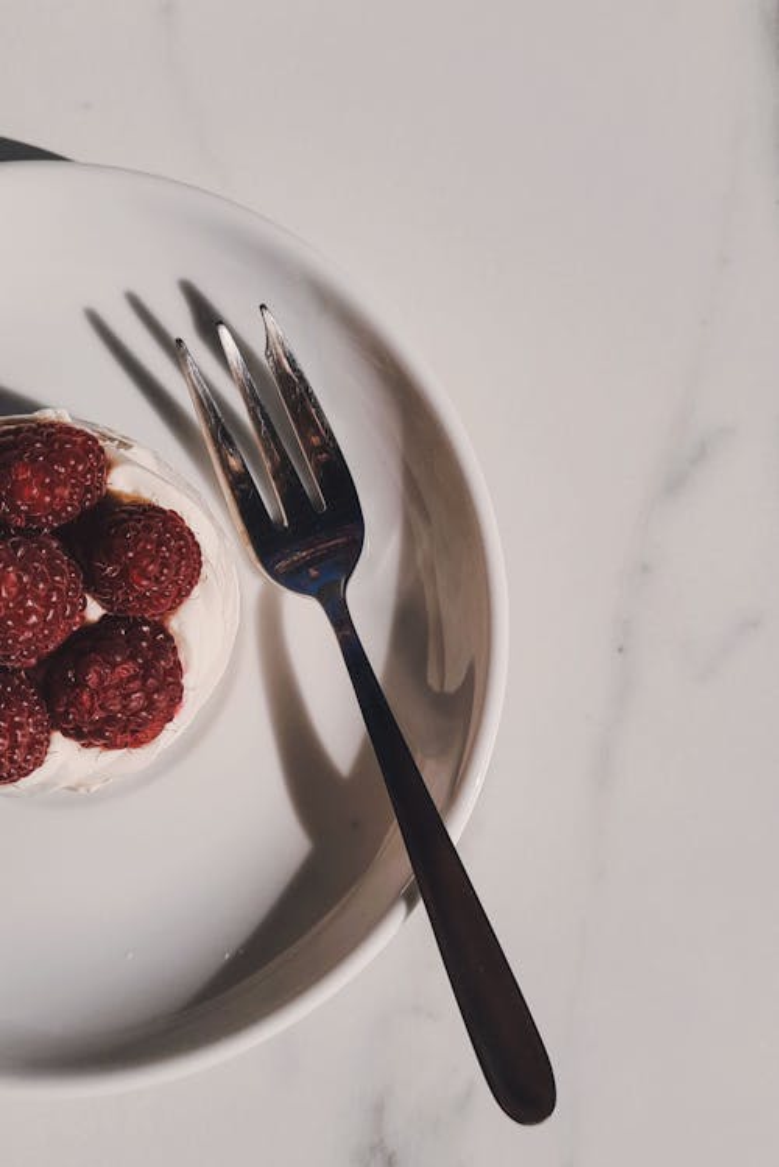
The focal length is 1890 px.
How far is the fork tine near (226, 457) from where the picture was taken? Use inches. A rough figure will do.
13 inches
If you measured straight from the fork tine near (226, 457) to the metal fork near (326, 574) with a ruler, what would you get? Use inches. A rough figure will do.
1 inch
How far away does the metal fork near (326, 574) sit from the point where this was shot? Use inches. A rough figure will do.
13 inches
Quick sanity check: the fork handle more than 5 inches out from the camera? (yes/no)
Yes
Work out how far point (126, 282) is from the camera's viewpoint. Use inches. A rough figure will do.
14 inches
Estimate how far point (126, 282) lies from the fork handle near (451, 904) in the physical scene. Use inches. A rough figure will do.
5 inches
